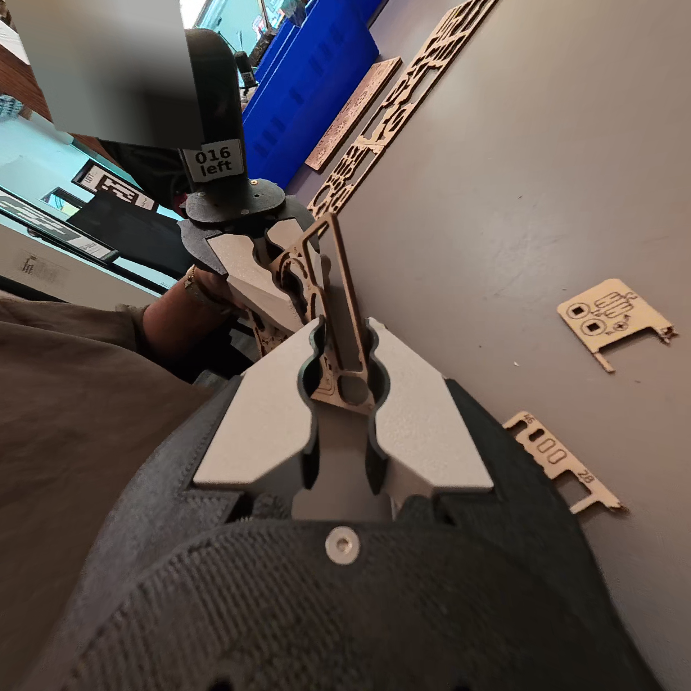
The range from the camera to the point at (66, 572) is 160 mm.
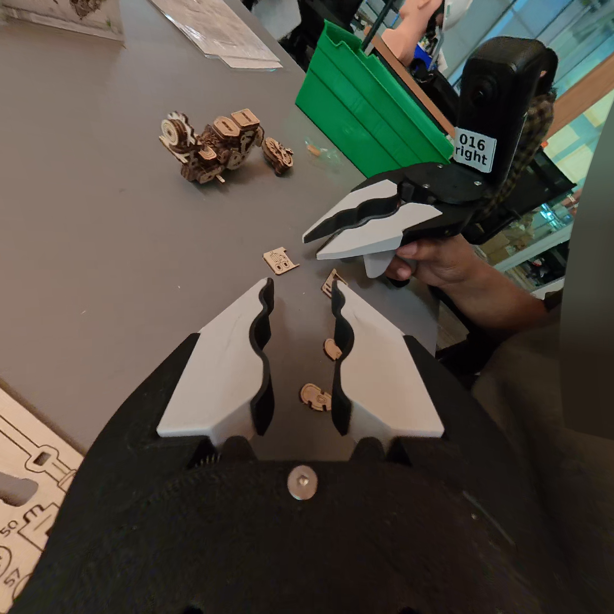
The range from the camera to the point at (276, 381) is 169 mm.
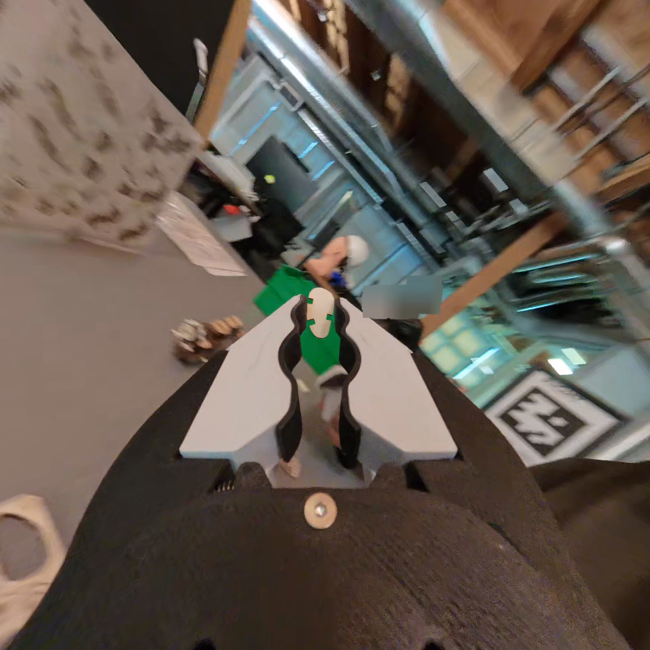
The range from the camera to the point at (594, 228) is 2213 mm.
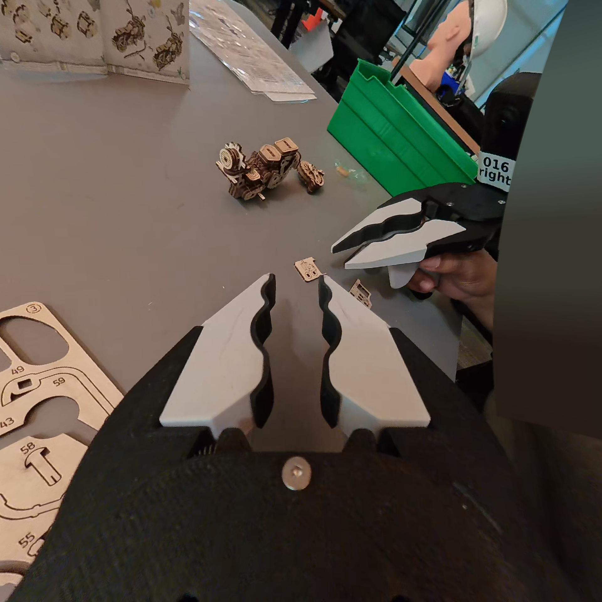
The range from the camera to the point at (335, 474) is 50 mm.
